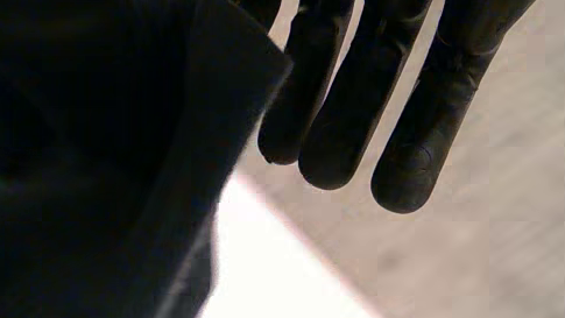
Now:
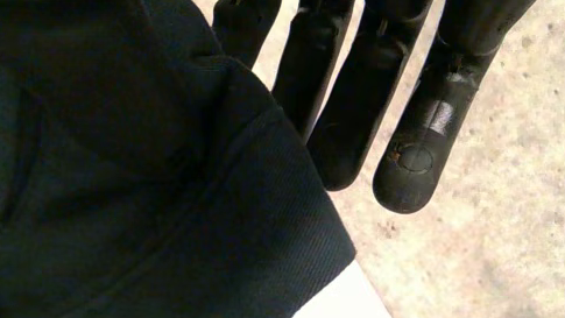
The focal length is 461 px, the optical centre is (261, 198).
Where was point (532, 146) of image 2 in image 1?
[526, 141]
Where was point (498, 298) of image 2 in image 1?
[529, 310]
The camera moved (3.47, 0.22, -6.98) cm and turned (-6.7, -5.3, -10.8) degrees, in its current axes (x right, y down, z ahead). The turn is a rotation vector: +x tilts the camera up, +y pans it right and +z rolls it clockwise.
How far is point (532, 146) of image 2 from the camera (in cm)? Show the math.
Same point in image 1: (526, 141)
Lens distortion: small
Corrected for the turn = (526, 141) rotated by (6.7, 5.3, 10.8) degrees = (603, 140)
Parallax in x = 603 - 532 = 71 px
Pixels from centre = 603 - 261 = 342 px
Depth = (focal length * move right - pixels from centre * move ahead) / parallax = (461 * 3.47 - 342 * (-6.98)) / 71 = (1599.67 - (-2387.16)) / 71 = 3986.83 / 71 = 56.2 cm
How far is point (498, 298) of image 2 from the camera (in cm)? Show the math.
Same point in image 1: (529, 310)
Lens distortion: small
Corrected for the turn = (529, 310) rotated by (6.7, 5.3, 10.8) degrees = (558, 313)
Parallax in x = 558 - 498 = 60 px
Pixels from centre = 558 - 261 = 297 px
Depth = (focal length * move right - pixels from centre * move ahead) / parallax = (461 * 3.47 - 297 * (-6.98)) / 60 = (1599.67 - (-2073.06)) / 60 = 3672.73 / 60 = 61.2 cm
